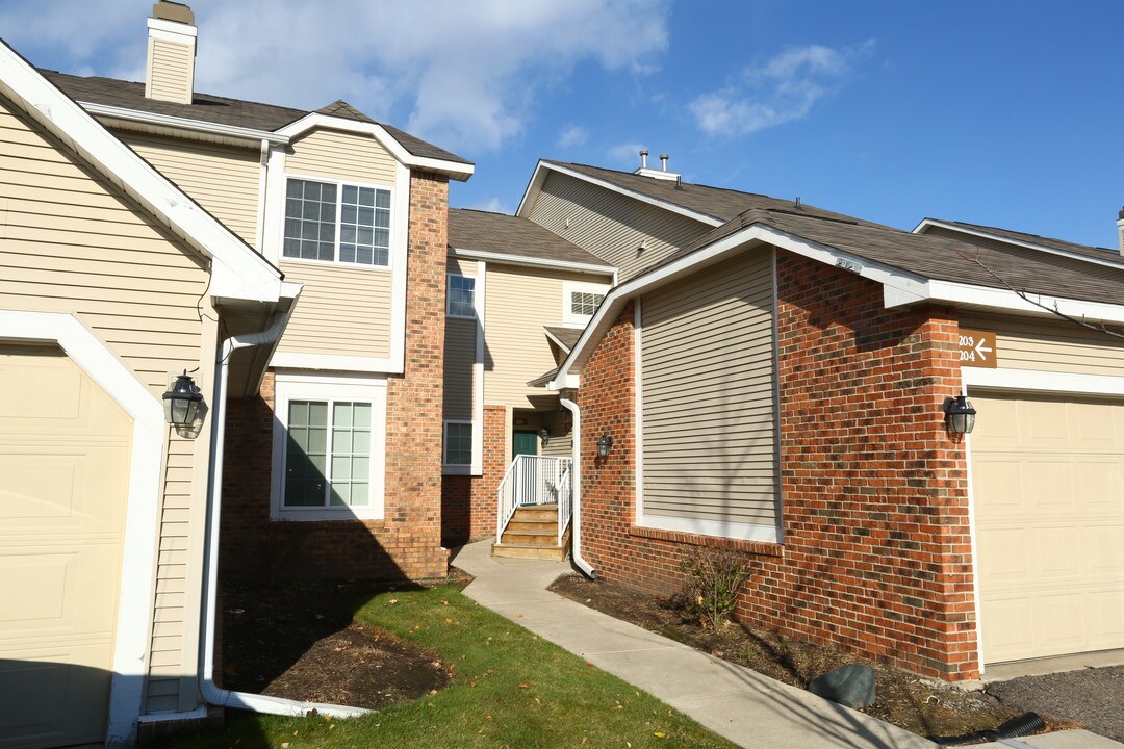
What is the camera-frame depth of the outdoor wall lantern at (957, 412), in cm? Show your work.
Opposite edges: (959, 395), (959, 435)
Real size across the line of sight ≈ 33.6 cm
Apparent size = 435 - 395 = 40 px
Focal length ≈ 790 px
Depth = focal length * real size / apparent size = 790 * 33.6 / 40 = 663.6 cm
